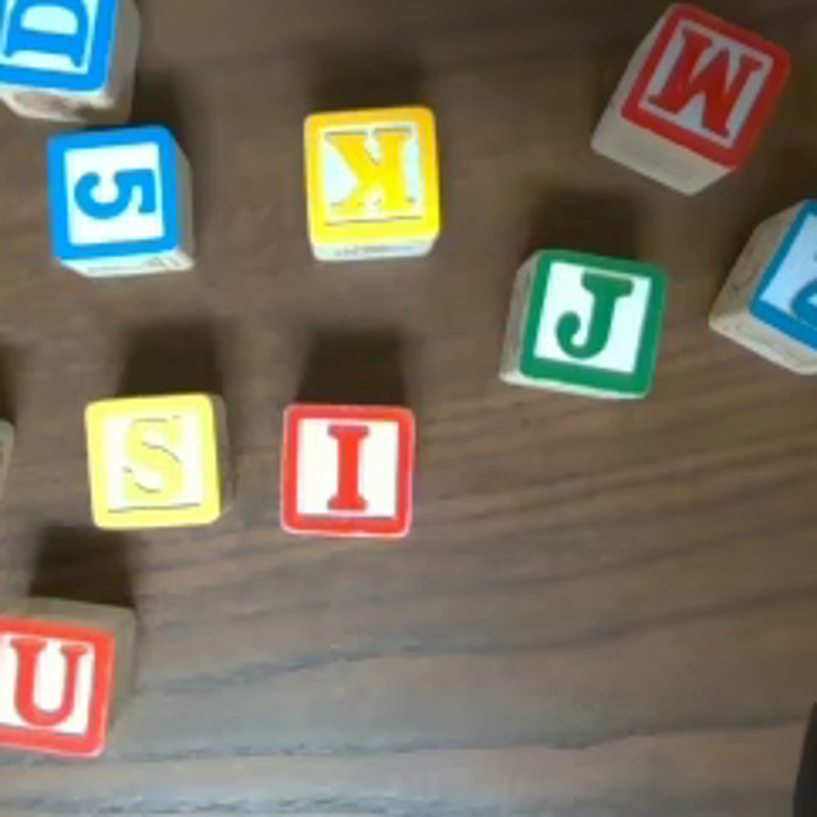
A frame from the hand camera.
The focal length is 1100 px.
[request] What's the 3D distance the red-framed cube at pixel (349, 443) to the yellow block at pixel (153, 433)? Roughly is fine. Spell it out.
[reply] Two inches
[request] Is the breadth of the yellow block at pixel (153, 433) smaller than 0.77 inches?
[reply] No
